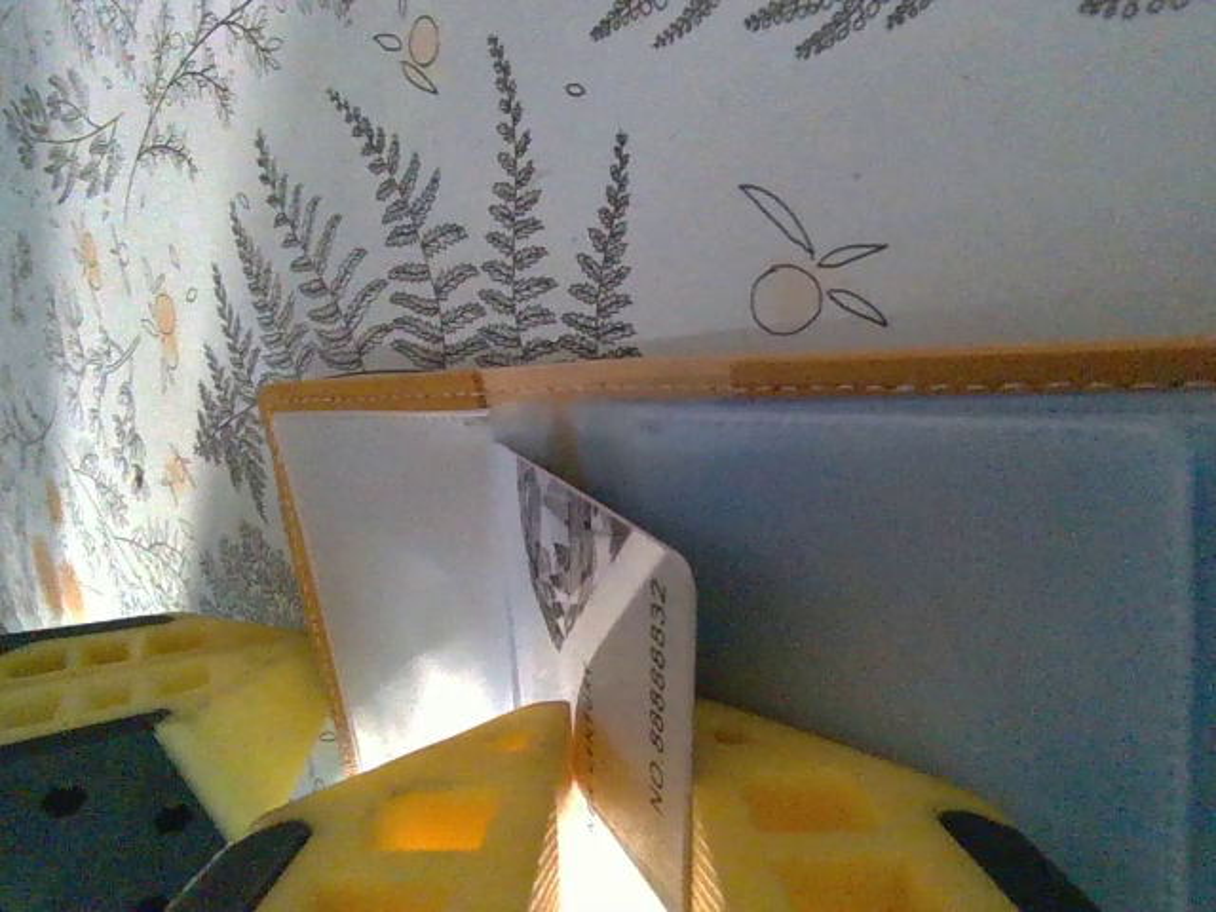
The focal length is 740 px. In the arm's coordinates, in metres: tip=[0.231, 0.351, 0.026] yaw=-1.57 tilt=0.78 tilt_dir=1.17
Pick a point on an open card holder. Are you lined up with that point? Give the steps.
Open card holder: at (912, 570)
Going straight down, the gripper lands at: (622, 738)
Error right in the picture: about 0.032 m
Error up in the picture: about 0.027 m
Picture right, in the arm's axes = (cos(yaw), sin(yaw)) = (cos(-1.57), sin(-1.57)) = (0.001, -1.000)
Picture up, in the arm's axes = (-sin(yaw), cos(yaw)) = (1.000, 0.001)
Move = error right * picture right + error up * picture up = 0.032 * (0.001, -1.000) + 0.027 * (1.000, 0.001) = (0.027, -0.032) m
Target = tip + move = (0.231, 0.351) + (0.027, -0.032) = (0.258, 0.319) m
Length of the move = sqrt(0.027^2 + (-0.032)^2) = 0.042 m
Lined up (within 0.02 m)? 0.042 >= 0.02, so no
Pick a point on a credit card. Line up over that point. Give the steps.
Credit card: at (605, 627)
Going straight down, the gripper lands at: (622, 738)
Error right in the picture: about 0.004 m
Error up in the picture: about 0.018 m
Picture right, in the arm's axes = (cos(yaw), sin(yaw)) = (cos(-1.57), sin(-1.57)) = (0.001, -1.000)
Picture up, in the arm's axes = (-sin(yaw), cos(yaw)) = (1.000, 0.001)
Move = error right * picture right + error up * picture up = 0.004 * (0.001, -1.000) + 0.018 * (1.000, 0.001) = (0.018, -0.004) m
Target = tip + move = (0.231, 0.351) + (0.018, -0.004) = (0.249, 0.347) m
Length of the move = sqrt(0.018^2 + (-0.004)^2) = 0.018 m
Lined up to begin with (within 0.02 m)? 0.018 < 0.02, so yes
